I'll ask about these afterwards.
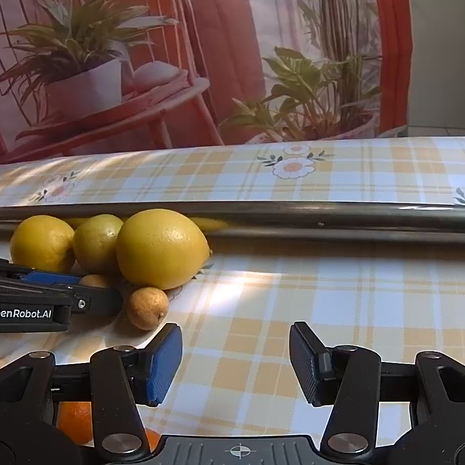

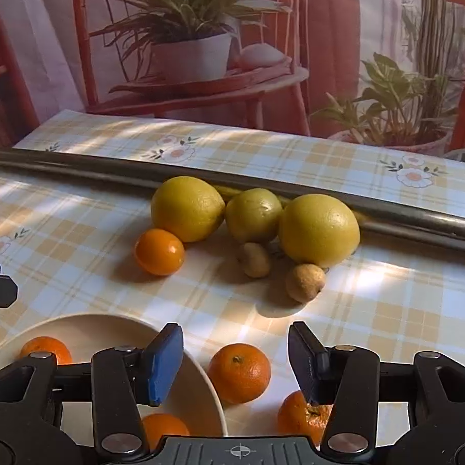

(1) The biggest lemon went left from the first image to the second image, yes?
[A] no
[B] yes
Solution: A
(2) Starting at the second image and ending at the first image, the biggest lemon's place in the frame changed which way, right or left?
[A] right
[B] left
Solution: B
